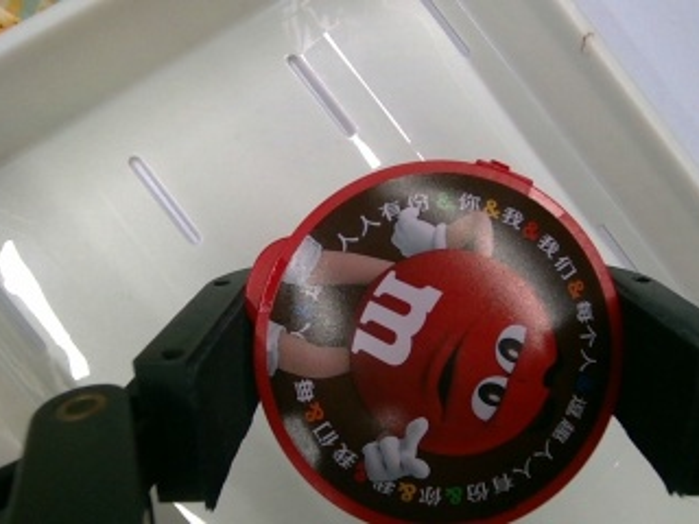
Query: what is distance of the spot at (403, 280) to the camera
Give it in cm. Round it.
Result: 7
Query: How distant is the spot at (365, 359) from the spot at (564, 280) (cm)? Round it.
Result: 3
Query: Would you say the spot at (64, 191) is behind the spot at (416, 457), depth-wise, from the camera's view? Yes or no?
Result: yes
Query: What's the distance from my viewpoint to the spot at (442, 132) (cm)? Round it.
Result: 17
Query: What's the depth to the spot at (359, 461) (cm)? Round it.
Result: 7
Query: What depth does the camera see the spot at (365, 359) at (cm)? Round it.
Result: 7
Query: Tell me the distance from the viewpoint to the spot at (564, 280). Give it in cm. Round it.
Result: 7
